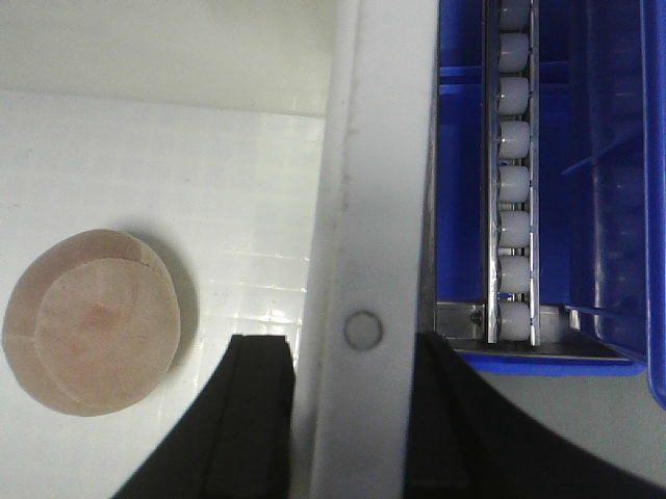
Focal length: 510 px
Find the distance between pixel (26,200) and the camera. Answer in a sentence. -> The depth of pixel (26,200) is 0.337 meters.
Compute the depth of pixel (396,291) in camera coordinates. Answer in a sentence. -> The distance between the lens and pixel (396,291) is 0.078 meters.
Camera-to-pixel (154,438) range? Answer in a sentence. -> Measured from the camera, pixel (154,438) is 0.312 meters away.
Camera distance of pixel (426,478)? Answer in a sentence. -> The distance from the camera to pixel (426,478) comes out to 0.074 meters.
How far does pixel (347,224) lie from the point of view of this shot? Answer in a sentence. -> From where the picture was taken, pixel (347,224) is about 0.080 meters away.
Range to pixel (407,469)? Answer in a sentence. -> The camera sees pixel (407,469) at a depth of 0.076 meters.
